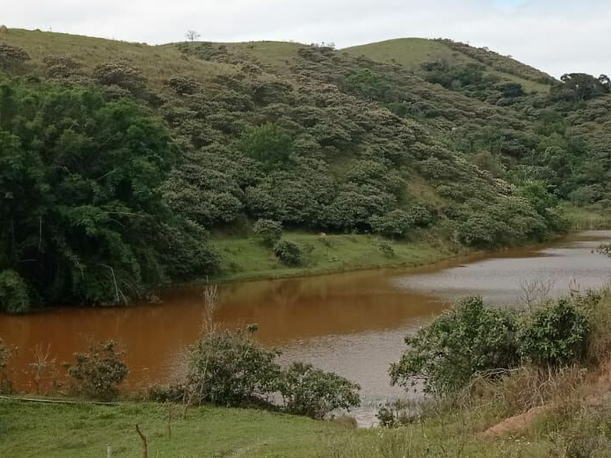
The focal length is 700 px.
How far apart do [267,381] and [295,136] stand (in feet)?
146

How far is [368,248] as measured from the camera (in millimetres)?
49461

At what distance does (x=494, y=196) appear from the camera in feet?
205

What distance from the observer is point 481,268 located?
1770 inches

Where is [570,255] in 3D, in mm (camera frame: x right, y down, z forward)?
(19592, 1920, 50354)

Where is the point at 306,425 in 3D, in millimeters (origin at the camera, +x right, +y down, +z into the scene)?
(50, 4261, 15273)

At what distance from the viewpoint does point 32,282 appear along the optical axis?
34952mm

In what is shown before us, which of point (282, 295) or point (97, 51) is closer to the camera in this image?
point (282, 295)

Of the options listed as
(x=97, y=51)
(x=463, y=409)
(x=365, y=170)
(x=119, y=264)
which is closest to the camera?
(x=463, y=409)

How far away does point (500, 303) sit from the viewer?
28.6m

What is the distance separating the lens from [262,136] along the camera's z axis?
183 feet

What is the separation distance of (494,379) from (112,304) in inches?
985

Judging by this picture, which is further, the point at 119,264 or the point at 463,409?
the point at 119,264

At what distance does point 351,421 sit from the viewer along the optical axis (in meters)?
16.1

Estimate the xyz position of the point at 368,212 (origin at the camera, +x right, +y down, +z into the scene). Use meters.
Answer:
(4.91, -1.24, 53.21)

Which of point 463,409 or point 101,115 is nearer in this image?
point 463,409

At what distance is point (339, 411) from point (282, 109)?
162 feet

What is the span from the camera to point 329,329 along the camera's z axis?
27.7m

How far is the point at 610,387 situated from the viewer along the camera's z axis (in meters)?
10.4

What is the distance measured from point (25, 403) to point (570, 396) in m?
13.0

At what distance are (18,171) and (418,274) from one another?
23612 mm

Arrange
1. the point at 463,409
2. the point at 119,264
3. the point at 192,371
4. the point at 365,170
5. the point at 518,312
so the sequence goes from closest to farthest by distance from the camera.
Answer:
the point at 463,409 → the point at 518,312 → the point at 192,371 → the point at 119,264 → the point at 365,170

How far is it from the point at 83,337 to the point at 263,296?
11.4 m
